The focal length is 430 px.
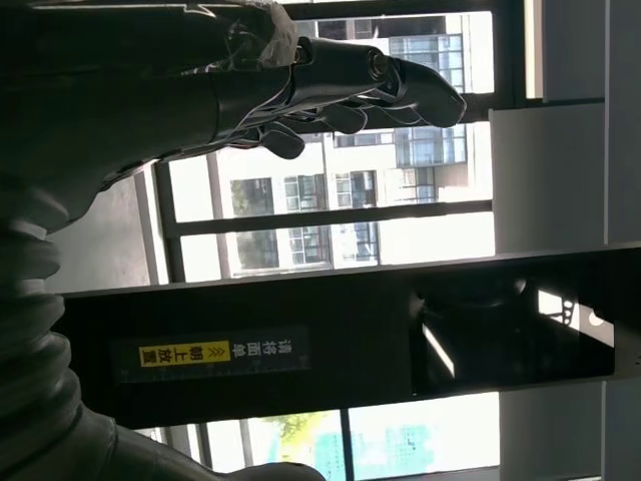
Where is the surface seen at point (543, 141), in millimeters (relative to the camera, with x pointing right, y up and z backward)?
(998, 442, -1851)

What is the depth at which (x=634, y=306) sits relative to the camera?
0.398m

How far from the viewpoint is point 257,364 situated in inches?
16.38

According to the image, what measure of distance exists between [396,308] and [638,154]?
5.723ft

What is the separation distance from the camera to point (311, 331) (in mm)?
412

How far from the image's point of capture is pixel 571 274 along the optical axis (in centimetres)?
39.9

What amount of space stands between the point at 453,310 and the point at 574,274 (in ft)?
0.408

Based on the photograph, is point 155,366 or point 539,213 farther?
point 539,213

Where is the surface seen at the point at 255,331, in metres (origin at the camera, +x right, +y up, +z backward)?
(-0.060, -0.086, -0.414)

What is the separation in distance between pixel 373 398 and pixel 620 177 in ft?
5.640

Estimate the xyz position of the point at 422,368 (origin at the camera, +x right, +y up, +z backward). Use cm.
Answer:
(9.9, -12.4, -40.9)

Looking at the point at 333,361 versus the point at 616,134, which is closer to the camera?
the point at 333,361

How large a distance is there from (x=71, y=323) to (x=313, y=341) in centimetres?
22.8

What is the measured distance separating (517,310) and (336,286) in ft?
0.582

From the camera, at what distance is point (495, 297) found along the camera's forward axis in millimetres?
403

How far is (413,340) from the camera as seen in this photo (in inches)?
16.06

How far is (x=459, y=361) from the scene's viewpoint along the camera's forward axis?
408 mm

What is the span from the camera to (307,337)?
0.412m

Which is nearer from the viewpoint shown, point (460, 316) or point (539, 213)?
point (460, 316)

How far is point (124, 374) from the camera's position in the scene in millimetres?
422

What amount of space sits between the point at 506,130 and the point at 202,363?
184.2cm
